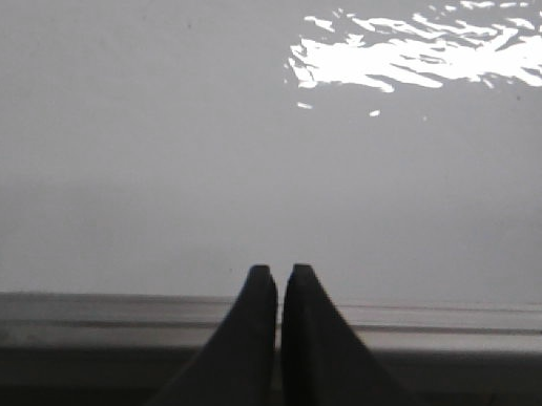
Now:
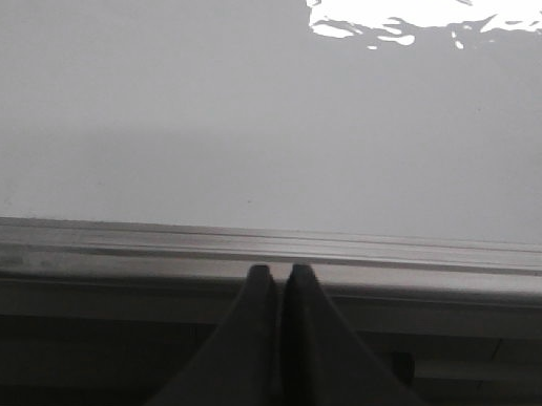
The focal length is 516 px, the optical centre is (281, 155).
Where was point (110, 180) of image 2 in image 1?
[97, 249]
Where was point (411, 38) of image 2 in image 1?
[383, 100]
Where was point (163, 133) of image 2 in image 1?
[149, 200]
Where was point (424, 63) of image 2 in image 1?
[397, 124]
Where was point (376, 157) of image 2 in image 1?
[357, 215]
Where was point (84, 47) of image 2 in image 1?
[71, 119]
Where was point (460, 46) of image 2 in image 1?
[429, 106]
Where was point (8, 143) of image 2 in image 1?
out of view
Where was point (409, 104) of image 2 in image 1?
[385, 163]
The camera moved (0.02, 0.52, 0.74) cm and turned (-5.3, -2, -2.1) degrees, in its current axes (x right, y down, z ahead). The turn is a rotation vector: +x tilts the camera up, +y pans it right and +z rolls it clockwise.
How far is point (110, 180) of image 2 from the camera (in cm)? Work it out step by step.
Match in image 1: (97, 249)
Lens distortion: small
With the camera's turn undone = (97, 249) rotated by (5.3, 2, 2.1) degrees = (117, 193)
Parallax in y = 193 - 180 = 13 px
Pixels from centre = 193 - 155 = 38 px
Depth = (focal length * move down - pixels from centre * move ahead) / parallax = (516 * 0.52 - 38 * 0.74) / 13 = (268.32 - 28.12) / 13 = 240.2 / 13 = 18.5 cm
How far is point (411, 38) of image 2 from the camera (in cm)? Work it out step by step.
Match in image 1: (383, 100)
Lens distortion: small
With the camera's turn undone = (383, 100) rotated by (5.3, 2, 2.1) degrees = (406, 55)
Parallax in y = 55 - 38 = 17 px
Pixels from centre = 55 - 155 = -100 px
Depth = (focal length * move down - pixels from centre * move ahead) / parallax = (516 * 0.52 - (-100) * 0.74) / 17 = (268.32 - (-74)) / 17 = 342.32 / 17 = 20.1 cm
